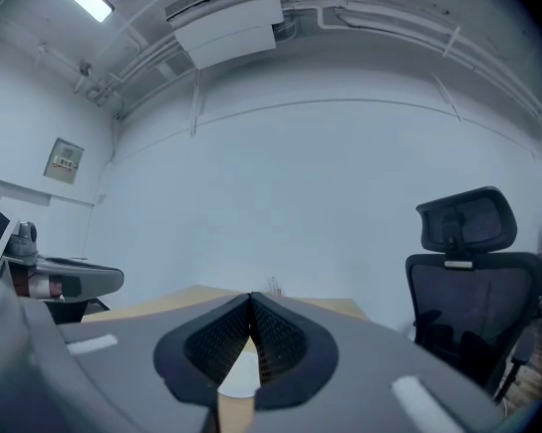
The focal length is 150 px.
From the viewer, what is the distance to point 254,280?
2.869ft

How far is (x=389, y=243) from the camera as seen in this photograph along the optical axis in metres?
0.775

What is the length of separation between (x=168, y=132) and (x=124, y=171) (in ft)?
3.024

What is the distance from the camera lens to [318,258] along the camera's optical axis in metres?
0.838

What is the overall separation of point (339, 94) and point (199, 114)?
1.347 m

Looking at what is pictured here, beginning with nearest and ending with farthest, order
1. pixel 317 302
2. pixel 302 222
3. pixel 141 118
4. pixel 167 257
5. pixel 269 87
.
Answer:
pixel 317 302 < pixel 302 222 < pixel 167 257 < pixel 269 87 < pixel 141 118

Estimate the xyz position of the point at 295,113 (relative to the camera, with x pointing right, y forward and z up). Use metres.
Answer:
(0.207, 1.077, 0.814)

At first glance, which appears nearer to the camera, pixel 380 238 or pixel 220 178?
pixel 380 238

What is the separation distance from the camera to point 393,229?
2.579ft

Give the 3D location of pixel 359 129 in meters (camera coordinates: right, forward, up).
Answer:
(0.650, 0.953, 0.628)

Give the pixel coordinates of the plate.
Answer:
(239, 367)

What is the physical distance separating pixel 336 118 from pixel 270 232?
977mm

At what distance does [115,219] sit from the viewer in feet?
4.356

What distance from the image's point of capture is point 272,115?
111.7 cm

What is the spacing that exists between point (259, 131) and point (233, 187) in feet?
1.648

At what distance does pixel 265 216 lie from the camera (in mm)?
951

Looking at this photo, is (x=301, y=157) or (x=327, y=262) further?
(x=301, y=157)

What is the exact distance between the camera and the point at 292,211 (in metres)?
0.925
